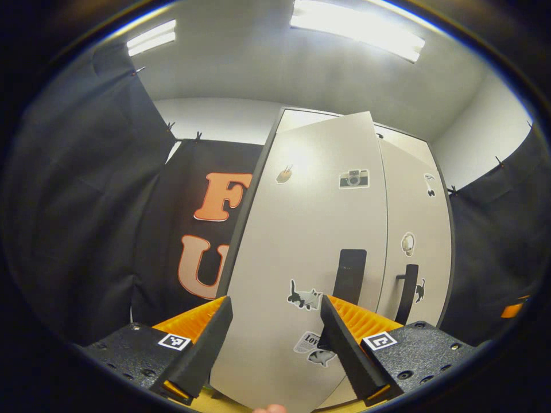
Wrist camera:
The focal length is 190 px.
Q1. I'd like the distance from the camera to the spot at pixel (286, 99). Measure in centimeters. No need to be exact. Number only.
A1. 155

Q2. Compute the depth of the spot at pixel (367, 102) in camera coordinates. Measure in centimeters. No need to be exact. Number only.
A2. 130

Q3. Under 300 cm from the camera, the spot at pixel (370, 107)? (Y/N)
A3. Y

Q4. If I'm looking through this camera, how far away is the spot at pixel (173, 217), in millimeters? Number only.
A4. 832

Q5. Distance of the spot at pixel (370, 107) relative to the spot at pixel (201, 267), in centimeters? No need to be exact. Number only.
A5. 195

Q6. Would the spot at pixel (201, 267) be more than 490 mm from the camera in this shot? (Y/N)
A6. Y

